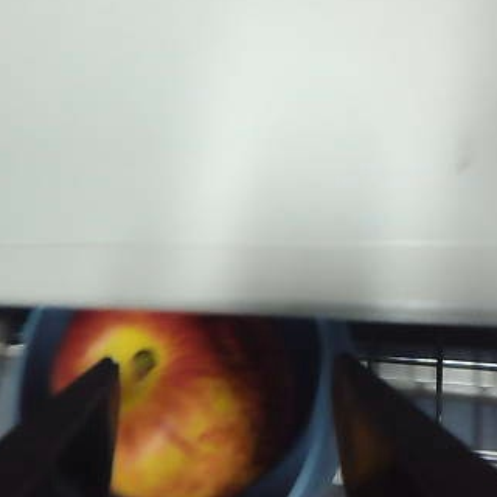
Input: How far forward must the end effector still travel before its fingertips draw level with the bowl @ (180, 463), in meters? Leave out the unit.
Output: 0.04
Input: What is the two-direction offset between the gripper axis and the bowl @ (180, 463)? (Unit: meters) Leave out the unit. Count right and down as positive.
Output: (-0.01, 0.05)
